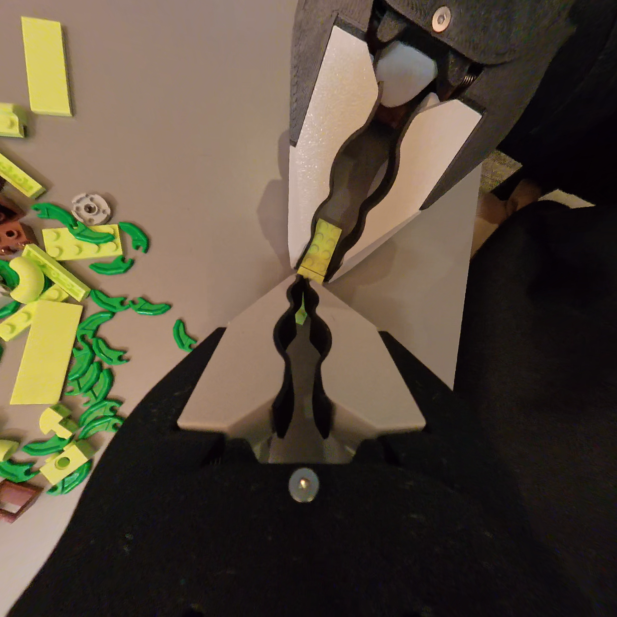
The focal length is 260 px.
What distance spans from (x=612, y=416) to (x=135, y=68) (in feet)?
1.062

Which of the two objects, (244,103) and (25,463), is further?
(244,103)

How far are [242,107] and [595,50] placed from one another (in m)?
0.218

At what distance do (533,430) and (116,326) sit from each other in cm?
24.7

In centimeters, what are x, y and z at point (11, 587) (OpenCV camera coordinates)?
(-13.5, 12.7, 11.8)

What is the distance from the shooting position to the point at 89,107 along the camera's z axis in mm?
138

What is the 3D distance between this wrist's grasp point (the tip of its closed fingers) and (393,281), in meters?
0.066

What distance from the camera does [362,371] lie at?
0.261ft

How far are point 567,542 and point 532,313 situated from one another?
129 millimetres

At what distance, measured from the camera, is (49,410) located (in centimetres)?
11.9

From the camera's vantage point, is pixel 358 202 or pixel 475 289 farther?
pixel 475 289

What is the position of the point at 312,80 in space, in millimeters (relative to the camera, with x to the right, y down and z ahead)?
(2, -89, 101)

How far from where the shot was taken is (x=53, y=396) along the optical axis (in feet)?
0.405

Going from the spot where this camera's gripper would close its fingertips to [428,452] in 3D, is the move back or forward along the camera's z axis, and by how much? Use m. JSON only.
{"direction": "back", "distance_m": 0.093}

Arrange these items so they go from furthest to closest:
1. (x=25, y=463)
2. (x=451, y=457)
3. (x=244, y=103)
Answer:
(x=244, y=103)
(x=25, y=463)
(x=451, y=457)

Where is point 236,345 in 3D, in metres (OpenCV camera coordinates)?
(-0.025, 0.013, 0.089)

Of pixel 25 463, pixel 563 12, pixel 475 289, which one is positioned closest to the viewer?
pixel 563 12

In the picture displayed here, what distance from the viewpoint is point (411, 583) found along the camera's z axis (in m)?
0.039

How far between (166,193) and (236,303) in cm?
7.2

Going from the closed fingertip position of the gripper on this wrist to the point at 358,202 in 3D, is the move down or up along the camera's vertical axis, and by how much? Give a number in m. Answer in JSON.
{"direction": "up", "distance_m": 0.058}

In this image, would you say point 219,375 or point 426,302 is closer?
point 219,375

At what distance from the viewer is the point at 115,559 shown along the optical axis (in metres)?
0.041

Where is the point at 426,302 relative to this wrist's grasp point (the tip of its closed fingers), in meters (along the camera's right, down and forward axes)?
(0.085, 0.010, 0.033)

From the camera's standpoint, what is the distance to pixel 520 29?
8.8cm

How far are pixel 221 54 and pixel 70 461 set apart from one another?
23.6 cm

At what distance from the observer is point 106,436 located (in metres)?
0.131

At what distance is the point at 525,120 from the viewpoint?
0.662 ft
